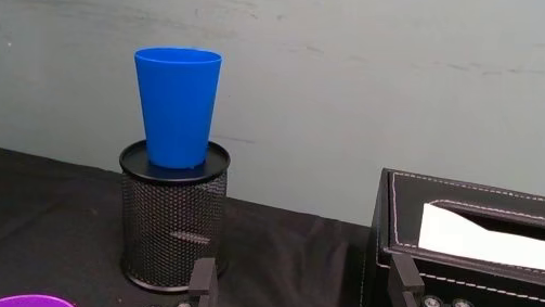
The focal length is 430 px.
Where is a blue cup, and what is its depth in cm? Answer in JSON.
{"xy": [177, 78], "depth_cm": 28.5}
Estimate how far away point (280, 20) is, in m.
0.697
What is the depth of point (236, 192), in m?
0.817
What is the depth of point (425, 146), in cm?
70.8
